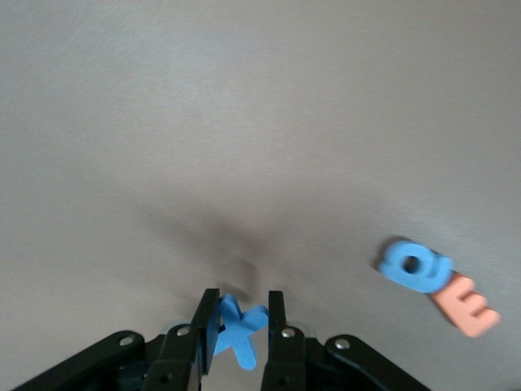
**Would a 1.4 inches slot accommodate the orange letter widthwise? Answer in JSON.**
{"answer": true}

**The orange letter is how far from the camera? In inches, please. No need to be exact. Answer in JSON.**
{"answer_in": 7}

